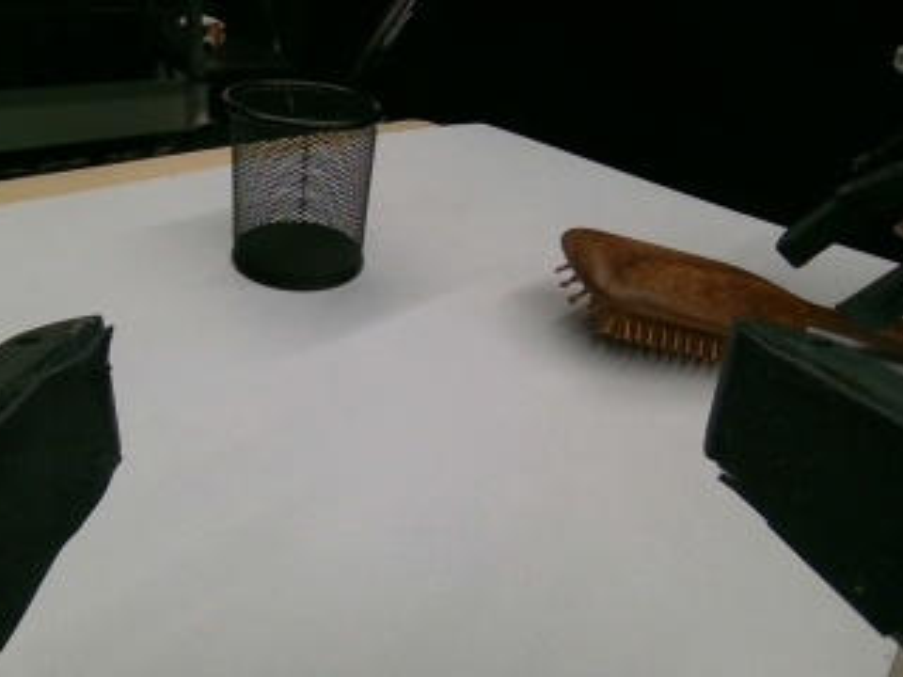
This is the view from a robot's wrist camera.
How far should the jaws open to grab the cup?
3.0 in

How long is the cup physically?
5.0 in

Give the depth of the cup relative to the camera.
12.8 in

